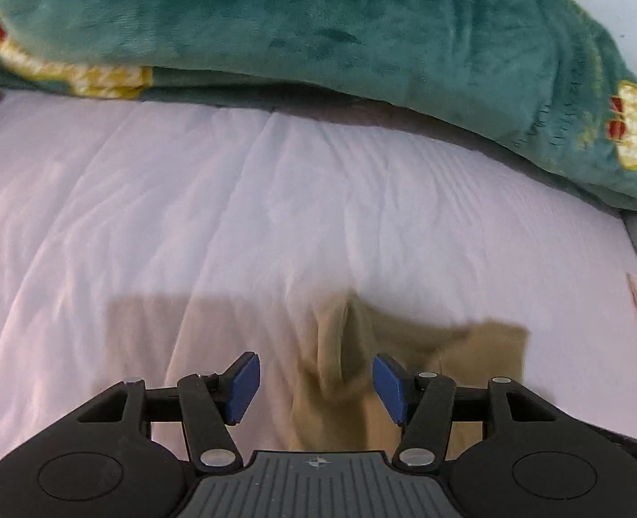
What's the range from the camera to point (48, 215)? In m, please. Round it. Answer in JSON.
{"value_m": 0.21}
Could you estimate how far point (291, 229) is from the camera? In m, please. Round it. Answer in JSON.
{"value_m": 0.27}
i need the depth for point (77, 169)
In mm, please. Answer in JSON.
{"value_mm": 236}
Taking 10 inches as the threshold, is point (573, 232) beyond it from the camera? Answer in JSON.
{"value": true}
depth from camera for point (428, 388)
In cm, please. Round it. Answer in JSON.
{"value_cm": 9}
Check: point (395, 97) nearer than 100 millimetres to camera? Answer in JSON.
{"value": false}
